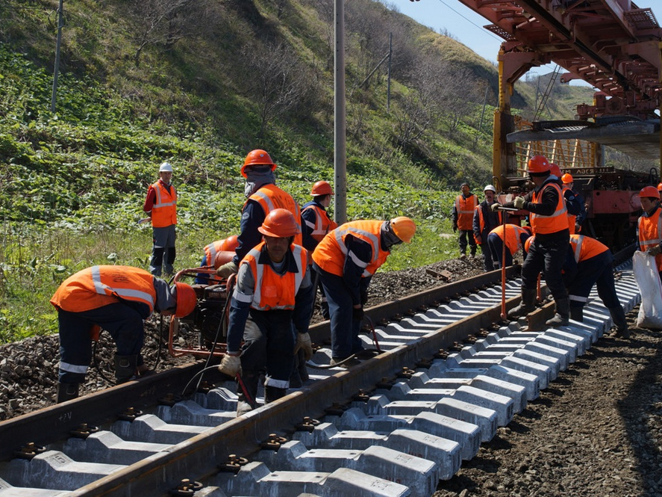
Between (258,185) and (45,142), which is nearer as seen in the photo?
(258,185)

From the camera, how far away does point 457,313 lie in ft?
29.6

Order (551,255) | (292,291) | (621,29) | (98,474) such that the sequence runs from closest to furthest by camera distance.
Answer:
(98,474), (292,291), (551,255), (621,29)

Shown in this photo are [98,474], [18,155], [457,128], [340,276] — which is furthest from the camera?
[457,128]

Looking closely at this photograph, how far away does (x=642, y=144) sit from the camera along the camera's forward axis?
1531 centimetres

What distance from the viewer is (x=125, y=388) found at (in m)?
5.05

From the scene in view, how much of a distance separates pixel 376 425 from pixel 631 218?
34.9 feet

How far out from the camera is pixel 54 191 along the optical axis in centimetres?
1450

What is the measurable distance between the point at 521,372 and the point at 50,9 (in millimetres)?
26147

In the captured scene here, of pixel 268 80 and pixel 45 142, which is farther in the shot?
pixel 268 80

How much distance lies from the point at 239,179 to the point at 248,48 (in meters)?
15.6

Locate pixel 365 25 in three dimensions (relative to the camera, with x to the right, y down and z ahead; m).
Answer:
(2.42, -15.63, 50.15)

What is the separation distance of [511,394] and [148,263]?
7006 millimetres

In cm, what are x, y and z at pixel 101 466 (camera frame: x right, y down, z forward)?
(-128, 122, 401)

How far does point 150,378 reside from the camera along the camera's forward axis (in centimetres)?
531

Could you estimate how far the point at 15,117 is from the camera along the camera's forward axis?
18.1 m

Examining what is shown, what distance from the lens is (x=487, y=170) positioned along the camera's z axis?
39294mm

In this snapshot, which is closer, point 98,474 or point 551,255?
point 98,474

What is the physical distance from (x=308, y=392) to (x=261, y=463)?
109 cm

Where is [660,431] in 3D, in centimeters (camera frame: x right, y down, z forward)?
(225, 125, 483)

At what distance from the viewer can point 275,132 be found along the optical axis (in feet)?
94.3

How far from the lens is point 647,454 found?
14.6 ft

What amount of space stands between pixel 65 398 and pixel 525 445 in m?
3.19
